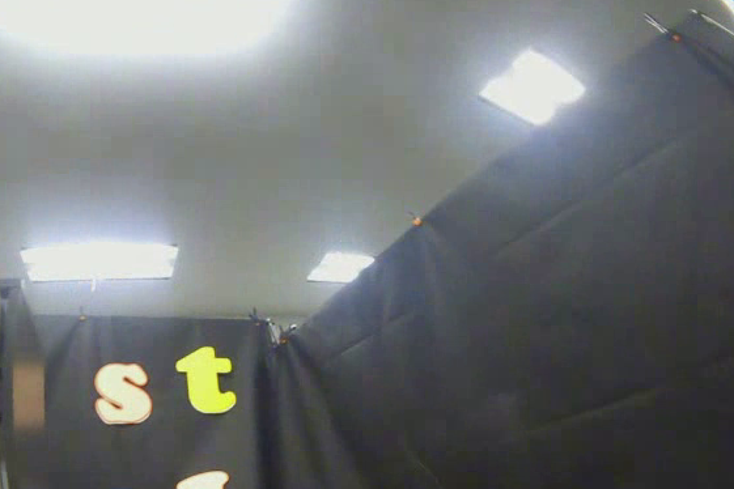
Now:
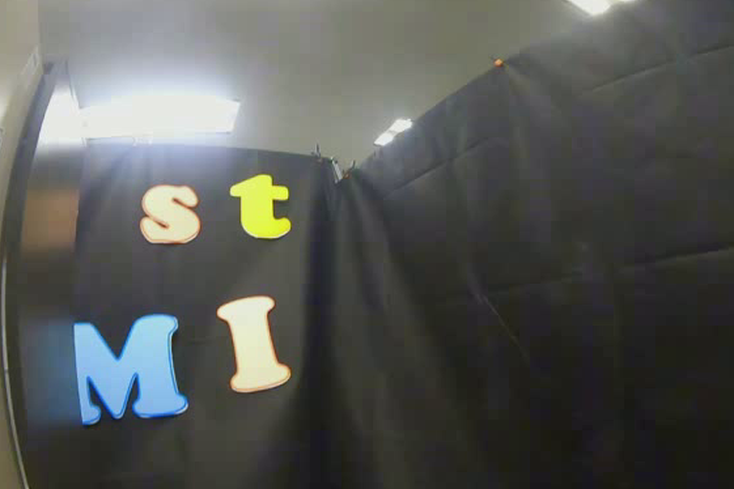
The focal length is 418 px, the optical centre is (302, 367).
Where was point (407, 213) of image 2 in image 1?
[343, 382]
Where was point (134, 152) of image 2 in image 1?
[82, 326]
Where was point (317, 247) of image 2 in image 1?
[262, 418]
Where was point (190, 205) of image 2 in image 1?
[140, 384]
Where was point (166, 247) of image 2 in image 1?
[122, 428]
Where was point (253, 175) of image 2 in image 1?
[196, 348]
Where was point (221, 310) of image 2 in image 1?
[180, 486]
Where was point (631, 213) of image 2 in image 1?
[542, 376]
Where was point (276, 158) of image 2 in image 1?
[217, 327]
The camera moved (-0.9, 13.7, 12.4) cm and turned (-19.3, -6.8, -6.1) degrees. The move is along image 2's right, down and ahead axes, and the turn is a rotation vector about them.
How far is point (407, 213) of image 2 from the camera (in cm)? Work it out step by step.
Same point in image 1: (343, 382)
Lens distortion: too large to triangulate
Estimated depth: about 105.5 cm
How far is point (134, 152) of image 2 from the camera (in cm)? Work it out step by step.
Same point in image 1: (82, 326)
Lens distortion: too large to triangulate
Estimated depth: about 120.4 cm
